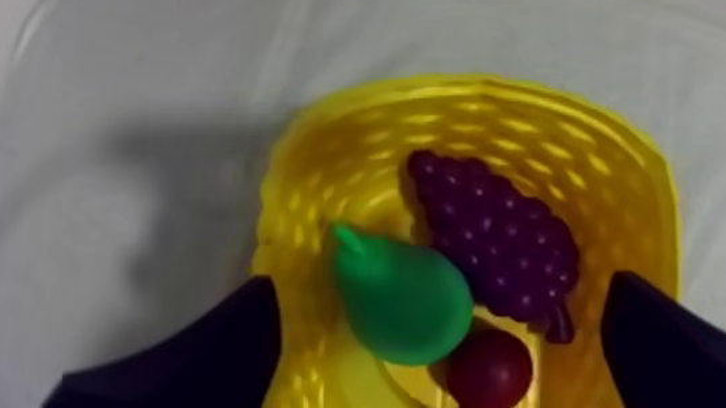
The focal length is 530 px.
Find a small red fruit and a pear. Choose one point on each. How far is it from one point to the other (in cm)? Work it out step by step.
Small red fruit: at (489, 365), depth ≈ 25.9 cm
Pear: at (400, 297), depth ≈ 26.3 cm
Offset in the image plane ≈ 5.9 cm
Depth offset = 26.3 - 25.9 = 0.4 cm
Total distance = sqrt(offset in the image plane^2 + depth offset^2) = sqrt(5.9^2 + 0.4^2) = 5.9 cm
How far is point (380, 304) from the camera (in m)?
0.26
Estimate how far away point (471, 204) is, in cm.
29.9
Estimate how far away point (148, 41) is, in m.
0.37
